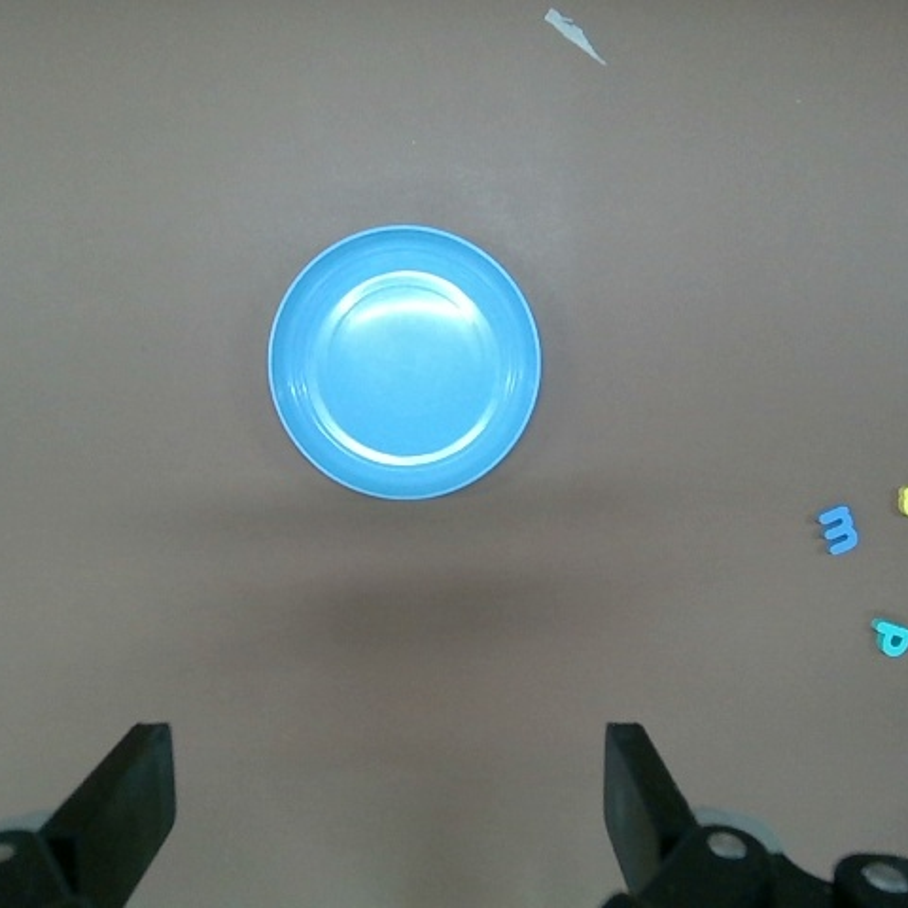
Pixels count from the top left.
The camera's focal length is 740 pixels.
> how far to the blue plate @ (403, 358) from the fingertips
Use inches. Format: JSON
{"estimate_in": 16.1}
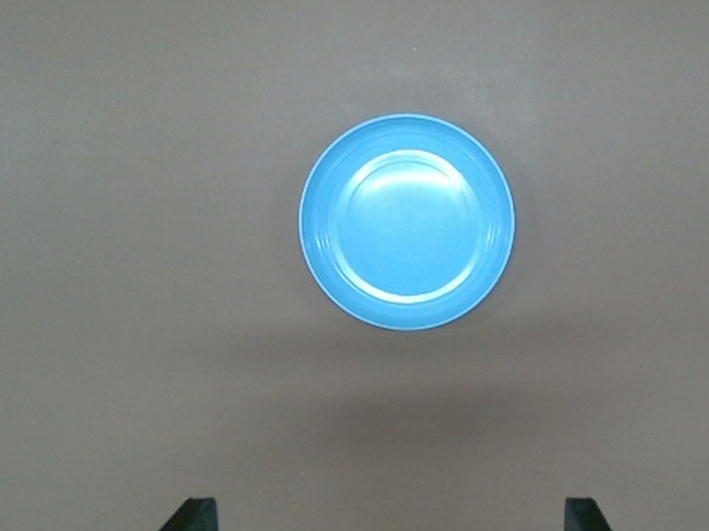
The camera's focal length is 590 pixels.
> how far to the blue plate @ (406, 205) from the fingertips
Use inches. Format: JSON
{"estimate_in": 16.4}
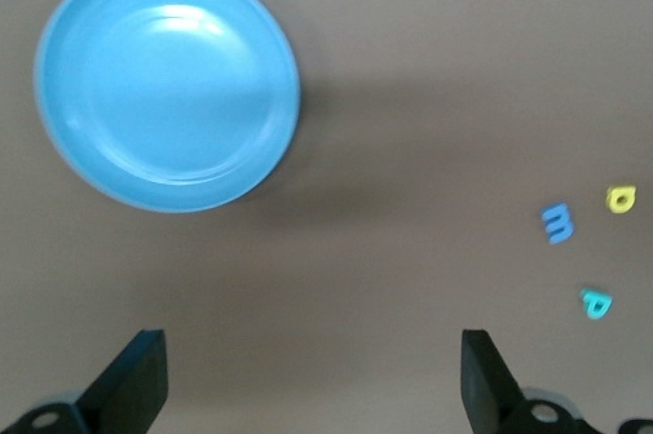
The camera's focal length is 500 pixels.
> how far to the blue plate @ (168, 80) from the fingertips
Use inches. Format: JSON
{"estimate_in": 11.8}
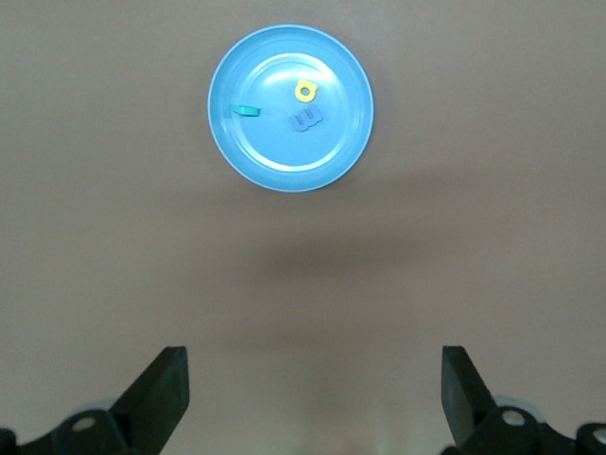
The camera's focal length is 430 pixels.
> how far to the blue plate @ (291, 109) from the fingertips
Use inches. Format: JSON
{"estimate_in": 16.0}
